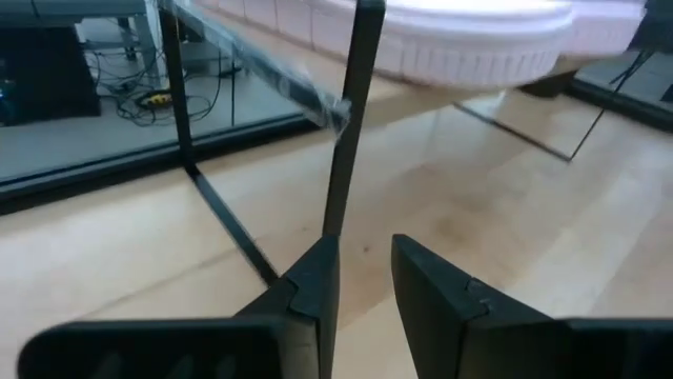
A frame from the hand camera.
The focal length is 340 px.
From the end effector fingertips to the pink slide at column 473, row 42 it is 0.08m.
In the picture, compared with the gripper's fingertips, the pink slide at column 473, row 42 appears higher.
